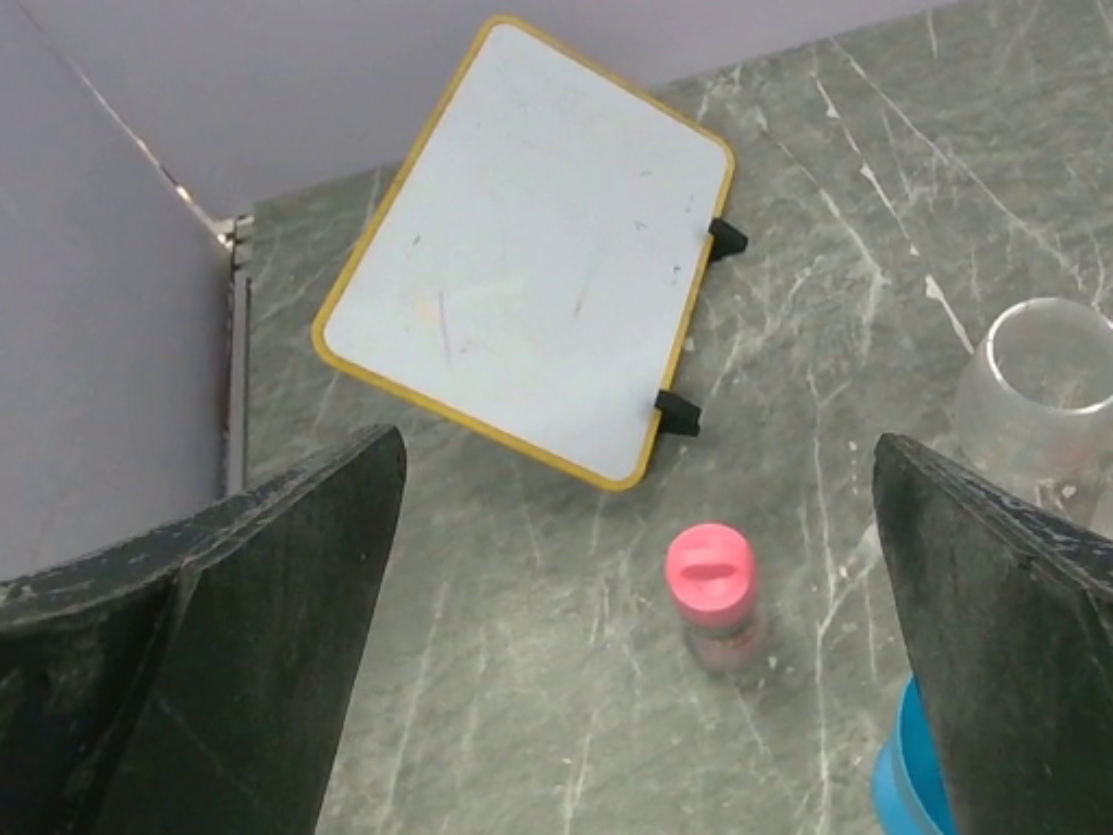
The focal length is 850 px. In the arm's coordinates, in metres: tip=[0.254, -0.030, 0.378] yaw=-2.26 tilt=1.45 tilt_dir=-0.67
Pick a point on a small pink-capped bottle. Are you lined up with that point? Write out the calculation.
Small pink-capped bottle: pixel (711, 564)
Going straight down, the gripper lands at: (740, 755)
Gap right in the picture ≈ -0.004 m
Gap up in the picture ≈ 0.060 m
Picture right, in the arm's axes = (cos(yaw), sin(yaw)) = (cos(-2.26), sin(-2.26)) = (-0.636, -0.772)
Picture up, in the arm's axes = (-sin(yaw), cos(yaw)) = (0.772, -0.636)
Move = gap right × picture right + gap up × picture up = -0.004 × (-0.636, -0.772) + 0.060 × (0.772, -0.636) = (0.049, -0.035) m
Target = tip + move = (0.254, -0.030) + (0.049, -0.035) = (0.303, -0.065) m
Distance to move = √(0.049² + (-0.035)²) = 0.060 m
Lined up (within 0.02 m)? 0.060 ≥ 0.02, so no
